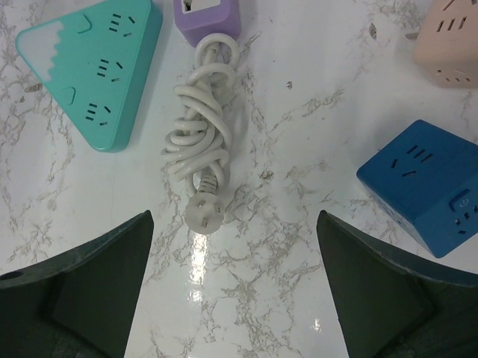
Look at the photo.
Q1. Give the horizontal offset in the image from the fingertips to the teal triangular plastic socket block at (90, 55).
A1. 5.2 inches left.

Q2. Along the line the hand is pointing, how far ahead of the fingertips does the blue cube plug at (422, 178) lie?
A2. 1.3 inches.

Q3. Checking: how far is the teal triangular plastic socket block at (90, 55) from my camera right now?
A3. 10.4 inches.

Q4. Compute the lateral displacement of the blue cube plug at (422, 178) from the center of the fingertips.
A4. 4.5 inches right.

